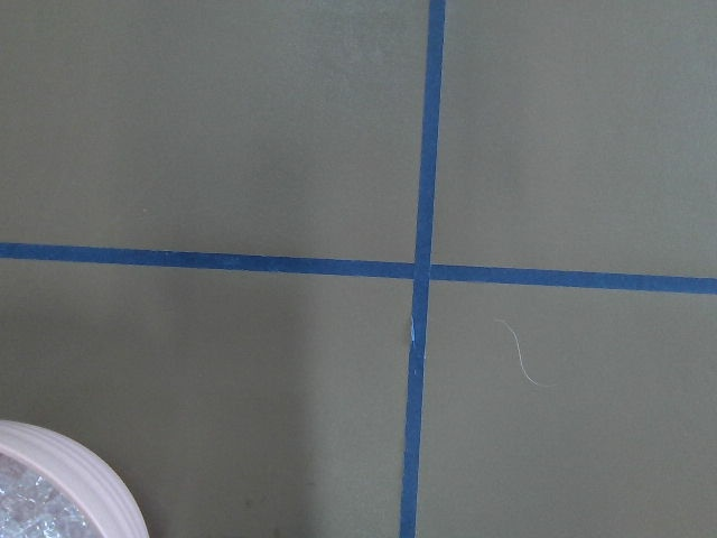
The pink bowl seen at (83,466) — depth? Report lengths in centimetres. approx. 26.2cm
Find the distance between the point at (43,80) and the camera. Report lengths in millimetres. approx. 328mm
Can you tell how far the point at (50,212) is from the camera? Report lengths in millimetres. approx. 329mm
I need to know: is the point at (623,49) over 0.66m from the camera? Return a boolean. false
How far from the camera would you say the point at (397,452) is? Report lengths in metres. approx. 0.331m
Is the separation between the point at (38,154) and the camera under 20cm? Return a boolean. false
